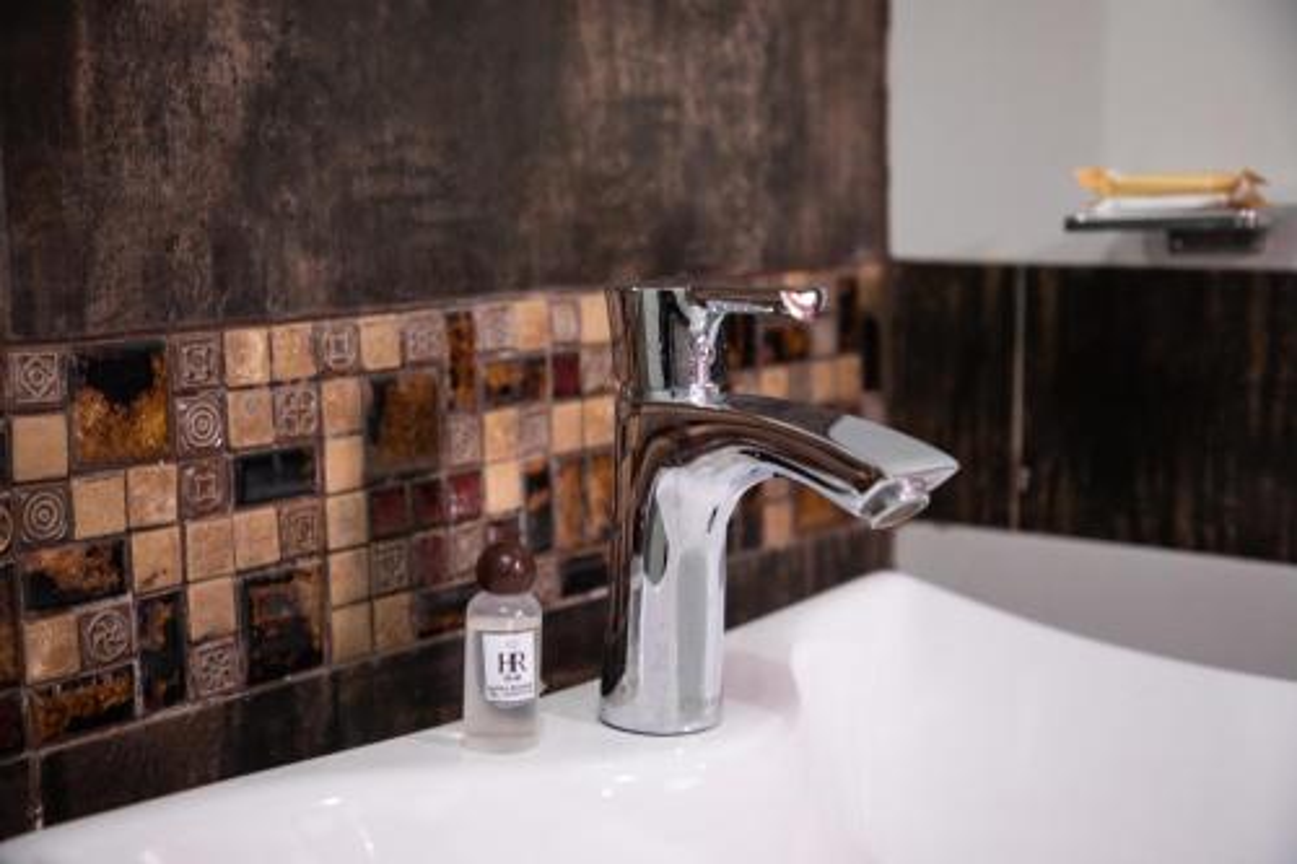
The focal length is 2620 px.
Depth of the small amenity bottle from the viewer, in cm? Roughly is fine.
about 99 centimeters
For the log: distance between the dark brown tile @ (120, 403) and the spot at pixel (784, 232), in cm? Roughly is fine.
about 42 centimeters
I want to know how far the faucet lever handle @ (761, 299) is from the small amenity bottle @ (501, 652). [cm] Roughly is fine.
about 17 centimeters
